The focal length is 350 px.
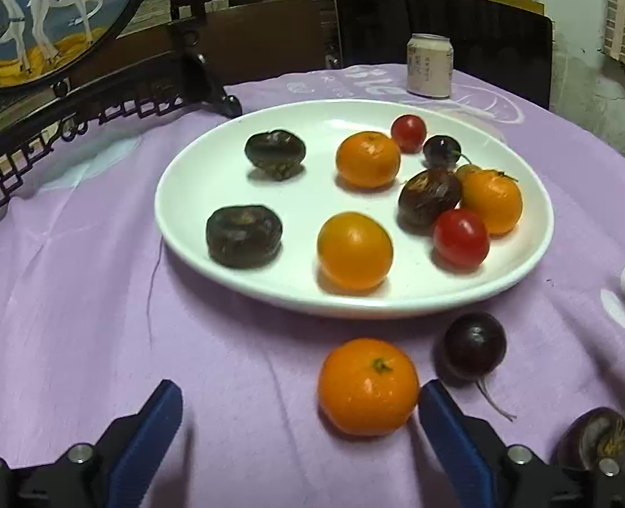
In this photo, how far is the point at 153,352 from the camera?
5.98 inches

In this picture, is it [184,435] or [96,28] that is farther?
[96,28]

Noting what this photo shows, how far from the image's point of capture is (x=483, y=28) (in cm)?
95.5

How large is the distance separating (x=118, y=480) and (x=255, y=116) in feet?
0.952

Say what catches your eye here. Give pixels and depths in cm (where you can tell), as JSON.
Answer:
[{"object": "dark wrinkled fruit", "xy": [597, 438]}, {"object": "drink can", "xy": [430, 66], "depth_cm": 40.2}, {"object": "white oval plate", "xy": [198, 202], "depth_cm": 21.9}, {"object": "black stand", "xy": [33, 3]}, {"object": "loose mandarin", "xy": [368, 386], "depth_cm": 10.8}, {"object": "dark cherry", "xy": [475, 346], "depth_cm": 12.1}]

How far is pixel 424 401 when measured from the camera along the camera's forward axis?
0.106 metres

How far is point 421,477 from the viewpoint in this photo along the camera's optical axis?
0.106m

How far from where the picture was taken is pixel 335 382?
0.114m

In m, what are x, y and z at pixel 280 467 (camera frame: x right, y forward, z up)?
(-0.012, 0.112, -0.079)

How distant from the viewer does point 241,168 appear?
10.37 inches

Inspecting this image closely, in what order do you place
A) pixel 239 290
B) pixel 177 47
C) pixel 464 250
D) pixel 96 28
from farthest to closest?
pixel 177 47 > pixel 96 28 > pixel 464 250 > pixel 239 290

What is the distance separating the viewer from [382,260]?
0.152 meters

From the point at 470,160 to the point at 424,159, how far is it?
3.9cm

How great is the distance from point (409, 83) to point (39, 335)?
507 millimetres

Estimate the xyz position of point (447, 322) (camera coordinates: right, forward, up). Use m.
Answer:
(0.066, 0.159, -0.032)

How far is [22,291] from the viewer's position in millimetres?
190

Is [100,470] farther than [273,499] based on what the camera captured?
No

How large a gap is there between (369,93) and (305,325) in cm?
39.2
